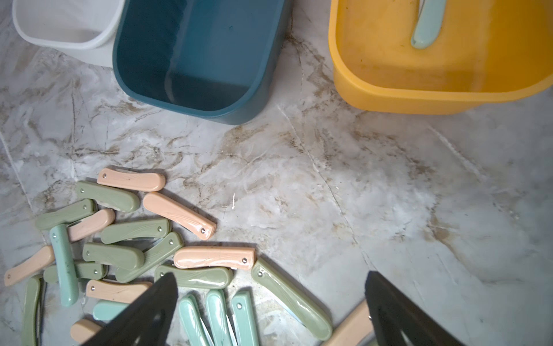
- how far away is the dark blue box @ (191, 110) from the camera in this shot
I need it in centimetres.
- 17.4 centimetres
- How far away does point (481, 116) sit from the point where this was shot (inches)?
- 7.4 inches
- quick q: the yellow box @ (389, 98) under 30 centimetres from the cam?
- yes
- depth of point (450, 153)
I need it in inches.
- 7.5 inches
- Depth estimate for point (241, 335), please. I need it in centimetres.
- 21.1 centimetres
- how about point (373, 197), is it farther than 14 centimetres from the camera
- yes
